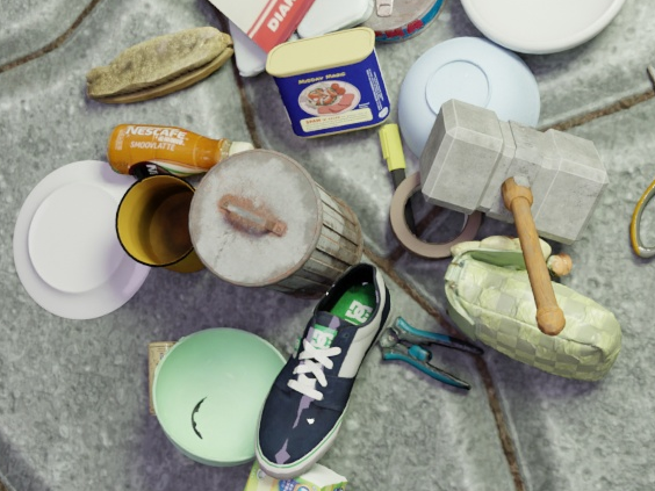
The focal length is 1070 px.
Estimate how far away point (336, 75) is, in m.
1.108
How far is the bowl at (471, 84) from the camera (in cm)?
110.6
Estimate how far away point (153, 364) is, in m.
1.159
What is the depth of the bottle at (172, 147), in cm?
120.2
